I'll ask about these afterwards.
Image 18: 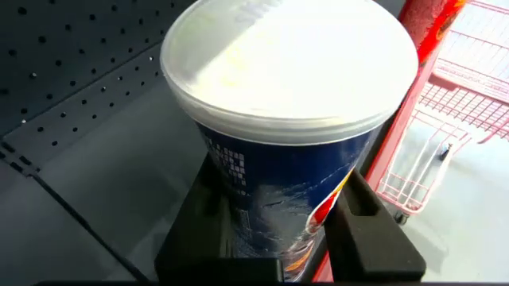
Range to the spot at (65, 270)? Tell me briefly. Roughly 22.8 cm from the viewpoint.
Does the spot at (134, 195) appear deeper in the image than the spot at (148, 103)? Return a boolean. false
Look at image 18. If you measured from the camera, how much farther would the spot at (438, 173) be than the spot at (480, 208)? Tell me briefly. About 19.6 cm further away.
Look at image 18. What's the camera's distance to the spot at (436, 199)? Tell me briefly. 123.4 cm, roughly.
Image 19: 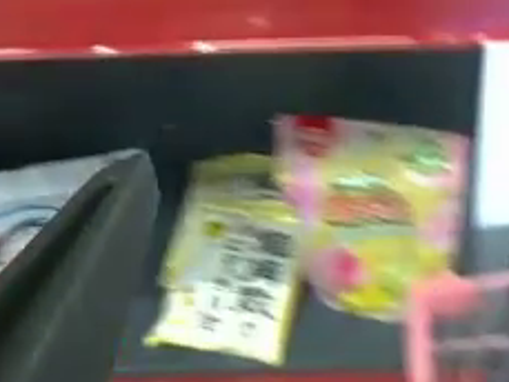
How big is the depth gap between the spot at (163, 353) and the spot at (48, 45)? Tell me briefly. Around 29.7 cm deeper.
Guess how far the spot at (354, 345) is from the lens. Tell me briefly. Estimated at 70.2 cm.
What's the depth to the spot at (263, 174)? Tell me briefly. The spot at (263, 174) sits about 85.9 cm away.
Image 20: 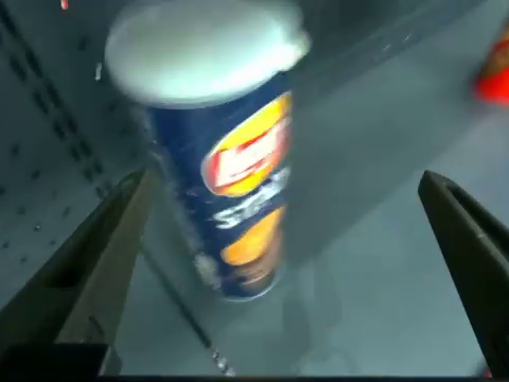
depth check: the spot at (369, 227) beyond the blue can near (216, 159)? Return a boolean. true
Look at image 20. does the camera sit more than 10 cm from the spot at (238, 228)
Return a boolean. true
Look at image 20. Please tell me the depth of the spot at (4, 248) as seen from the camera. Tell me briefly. 28.9 cm or so.
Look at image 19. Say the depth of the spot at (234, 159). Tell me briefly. I'd estimate 89.1 cm.
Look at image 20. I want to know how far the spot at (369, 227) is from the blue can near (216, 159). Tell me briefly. 21.0 cm
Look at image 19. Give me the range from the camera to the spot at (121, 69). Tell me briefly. Depth: 85.0 cm.
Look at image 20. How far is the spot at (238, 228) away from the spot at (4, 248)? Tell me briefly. Best guess: 21.9 cm.
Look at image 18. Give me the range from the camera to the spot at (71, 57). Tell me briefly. I'd say 26.6 cm.
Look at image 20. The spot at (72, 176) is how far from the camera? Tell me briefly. Somewhere near 29.0 cm.
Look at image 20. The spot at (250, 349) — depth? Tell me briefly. Depth: 25.8 cm.
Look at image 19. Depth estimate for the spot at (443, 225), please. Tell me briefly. The camera is 63.5 cm from the spot at (443, 225).
